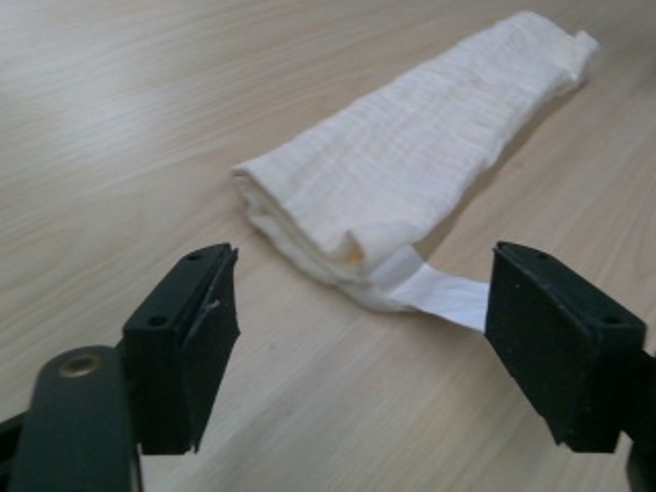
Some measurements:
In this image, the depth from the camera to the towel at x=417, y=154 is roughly 9.0 inches.
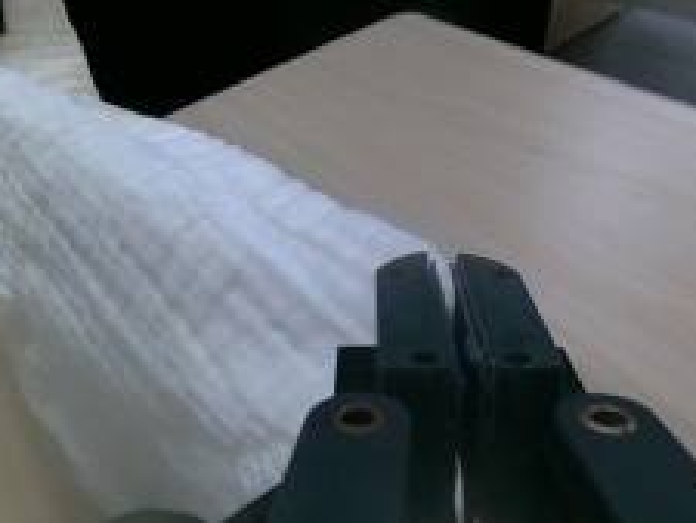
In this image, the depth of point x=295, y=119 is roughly 21.2 inches.
